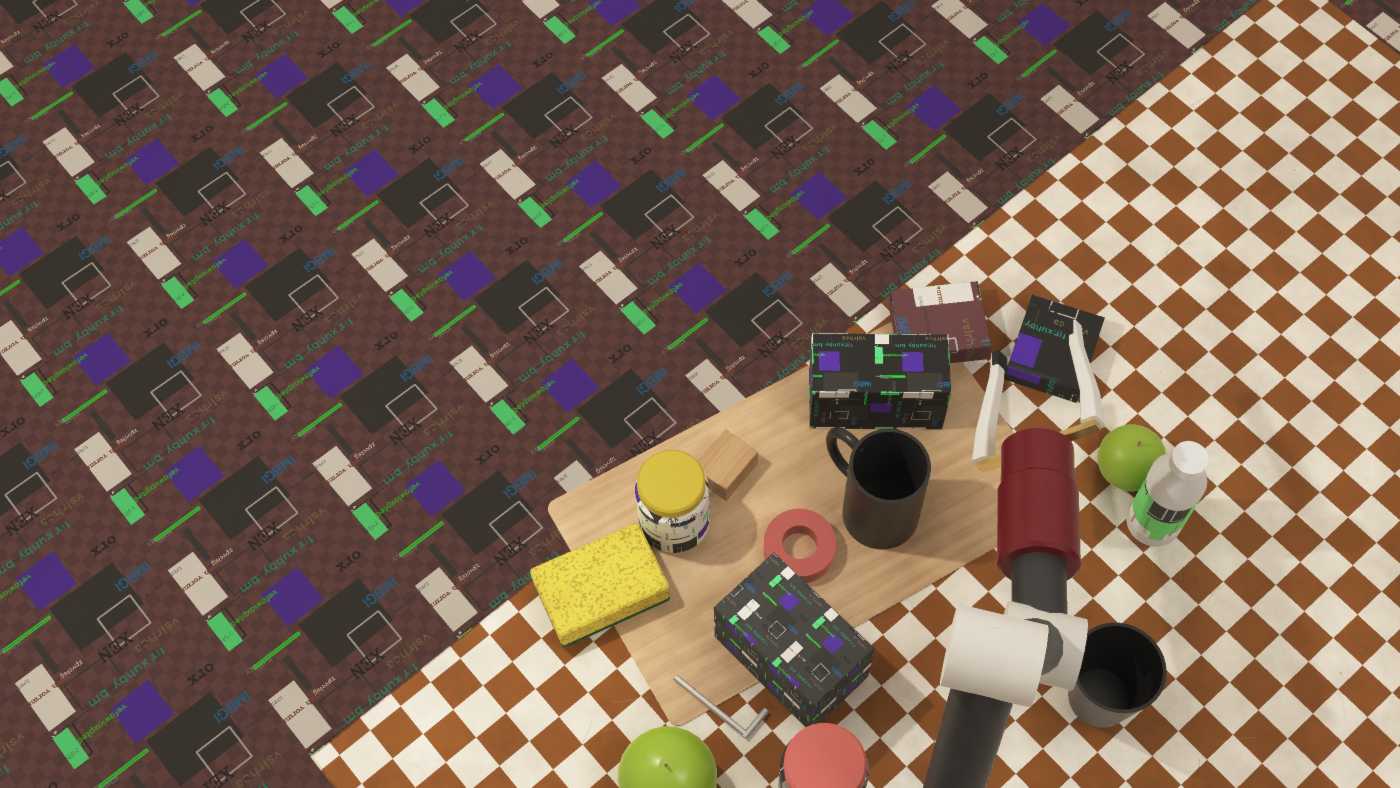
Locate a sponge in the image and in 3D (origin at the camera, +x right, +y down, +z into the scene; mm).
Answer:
(600,584), at (-87, 166, 1513)

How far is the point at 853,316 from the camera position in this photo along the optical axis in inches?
104.39

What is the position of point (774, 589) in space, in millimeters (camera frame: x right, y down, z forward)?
(63, 165, 1460)

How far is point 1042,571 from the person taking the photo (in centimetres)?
131.5

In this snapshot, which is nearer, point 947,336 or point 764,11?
point 947,336

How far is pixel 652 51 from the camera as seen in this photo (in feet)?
9.445

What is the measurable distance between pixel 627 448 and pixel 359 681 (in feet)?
1.668

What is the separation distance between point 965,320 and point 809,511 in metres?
0.242

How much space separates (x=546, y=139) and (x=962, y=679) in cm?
184.3

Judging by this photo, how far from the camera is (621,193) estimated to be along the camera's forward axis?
275.7 cm

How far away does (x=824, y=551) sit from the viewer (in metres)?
1.540

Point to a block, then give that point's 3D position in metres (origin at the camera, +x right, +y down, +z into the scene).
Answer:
(728, 464), at (0.026, 0.064, 1.570)

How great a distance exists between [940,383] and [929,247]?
118.7 centimetres

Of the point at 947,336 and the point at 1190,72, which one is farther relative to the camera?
the point at 1190,72

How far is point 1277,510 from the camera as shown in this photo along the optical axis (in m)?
1.571

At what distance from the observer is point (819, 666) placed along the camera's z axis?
1429mm

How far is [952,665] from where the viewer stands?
1108 mm

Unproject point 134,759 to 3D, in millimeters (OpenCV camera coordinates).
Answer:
(-773, 500, 2370)
